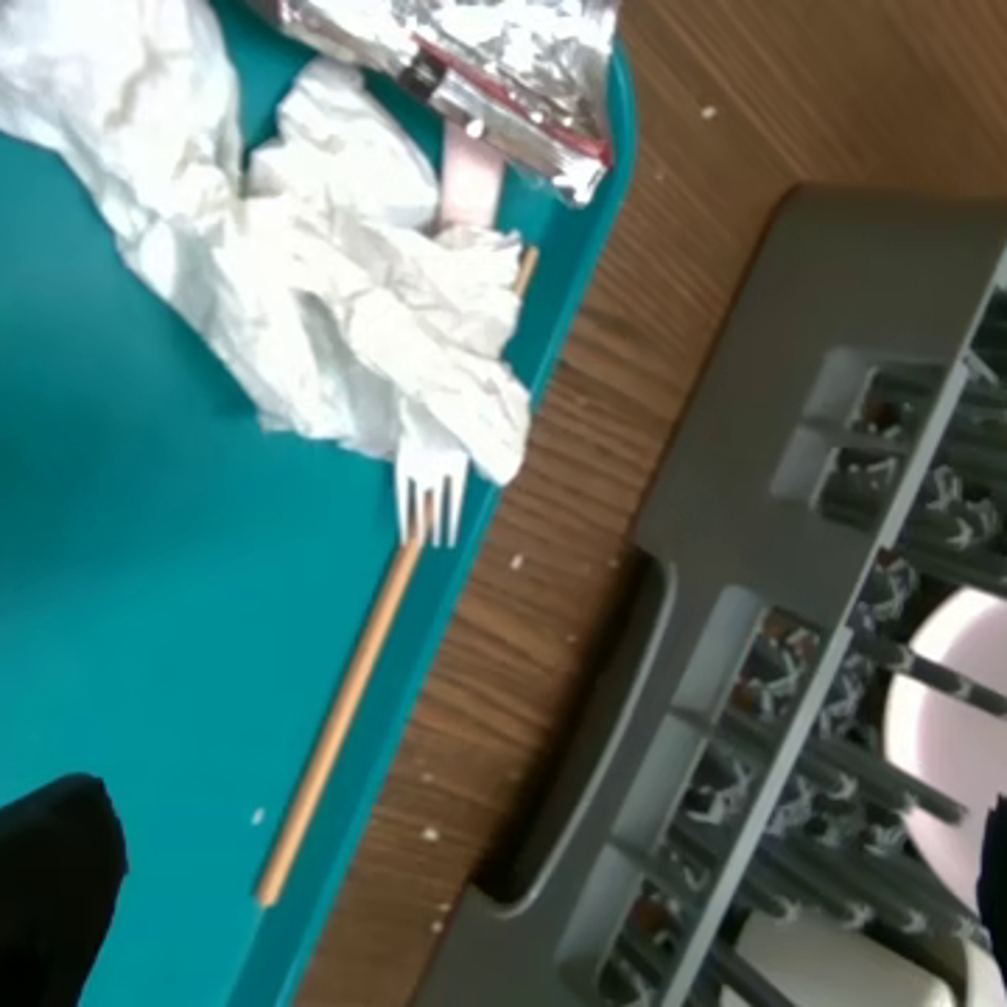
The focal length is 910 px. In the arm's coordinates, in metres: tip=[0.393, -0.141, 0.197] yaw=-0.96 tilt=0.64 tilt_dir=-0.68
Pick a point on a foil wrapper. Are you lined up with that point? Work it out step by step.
Foil wrapper: at (504, 60)
Going straight down, the gripper lands at: (131, 456)
Offset right in the image ≈ 0.100 m
Offset up in the image ≈ 0.106 m
Image right, in the arm's axes = (cos(yaw), sin(yaw)) = (cos(-0.96), sin(-0.96)) = (0.574, -0.819)
Image up, in the arm's axes = (-sin(yaw), cos(yaw)) = (0.819, 0.574)
Move = offset right × image right + offset up × image up = 0.100 × (0.574, -0.819) + 0.106 × (0.819, 0.574) = (0.144, -0.021) m
Goal = tip + move = (0.393, -0.141) + (0.144, -0.021) = (0.537, -0.162) m
Length of the move = √(0.144² + (-0.021)²) = 0.146 m
Lined up (within 0.02 m)? 0.146 ≥ 0.02, so no
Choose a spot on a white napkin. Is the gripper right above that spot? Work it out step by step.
White napkin: at (356, 311)
Going straight down, the gripper lands at: (131, 456)
Offset right in the image ≈ 0.051 m
Offset up in the image ≈ 0.040 m
Image right, in the arm's axes = (cos(yaw), sin(yaw)) = (cos(-0.96), sin(-0.96)) = (0.574, -0.819)
Image up, in the arm's axes = (-sin(yaw), cos(yaw)) = (0.819, 0.574)
Move = offset right × image right + offset up × image up = 0.051 × (0.574, -0.819) + 0.040 × (0.819, 0.574) = (0.062, -0.019) m
Goal = tip + move = (0.393, -0.141) + (0.062, -0.019) = (0.455, -0.160) m
Length of the move = √(0.062² + (-0.019)²) = 0.065 m
Lined up (within 0.02 m)? 0.065 ≥ 0.02, so no
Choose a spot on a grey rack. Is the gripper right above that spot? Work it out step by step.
Grey rack: at (938, 359)
Going straight down, the gripper lands at: (131, 456)
Offset right in the image ≈ 0.234 m
Offset up in the image ≈ 0.022 m
Image right, in the arm's axes = (cos(yaw), sin(yaw)) = (cos(-0.96), sin(-0.96)) = (0.574, -0.819)
Image up, in the arm's axes = (-sin(yaw), cos(yaw)) = (0.819, 0.574)
Move = offset right × image right + offset up × image up = 0.234 × (0.574, -0.819) + 0.022 × (0.819, 0.574) = (0.152, -0.179) m
Goal = tip + move = (0.393, -0.141) + (0.152, -0.179) = (0.545, -0.320) m
Length of the move = √(0.152² + (-0.179)²) = 0.235 m
Lined up (within 0.02 m)? 0.235 ≥ 0.02, so no
